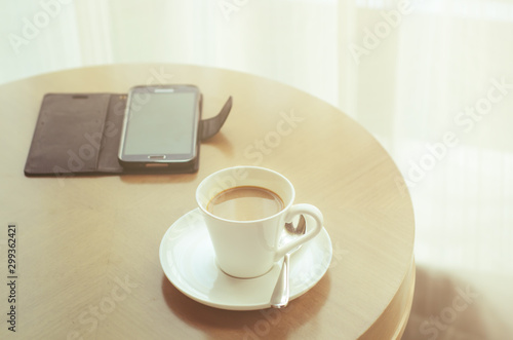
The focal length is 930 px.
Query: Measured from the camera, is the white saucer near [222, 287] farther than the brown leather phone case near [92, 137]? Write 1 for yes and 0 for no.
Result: 0
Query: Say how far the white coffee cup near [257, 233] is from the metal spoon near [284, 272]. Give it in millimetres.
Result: around 46 millimetres
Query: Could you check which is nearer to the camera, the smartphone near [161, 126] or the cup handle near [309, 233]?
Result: the cup handle
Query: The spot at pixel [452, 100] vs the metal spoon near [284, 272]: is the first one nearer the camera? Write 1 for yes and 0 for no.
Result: 0
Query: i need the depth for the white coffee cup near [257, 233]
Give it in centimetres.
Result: around 74.4 centimetres
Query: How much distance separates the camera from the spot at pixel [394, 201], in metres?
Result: around 0.869 metres
